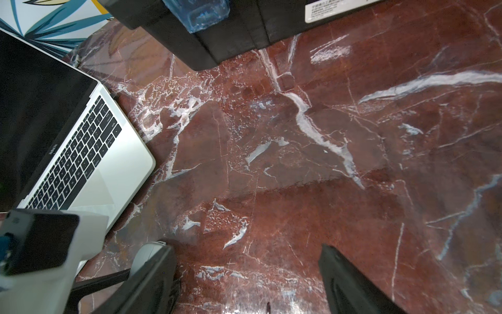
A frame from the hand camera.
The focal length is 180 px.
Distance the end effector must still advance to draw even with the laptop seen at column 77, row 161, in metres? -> 0.200 metres.
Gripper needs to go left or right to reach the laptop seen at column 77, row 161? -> Left.
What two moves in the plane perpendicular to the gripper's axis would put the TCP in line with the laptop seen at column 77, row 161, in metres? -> 0.293 metres to the left, then 0.058 metres down.
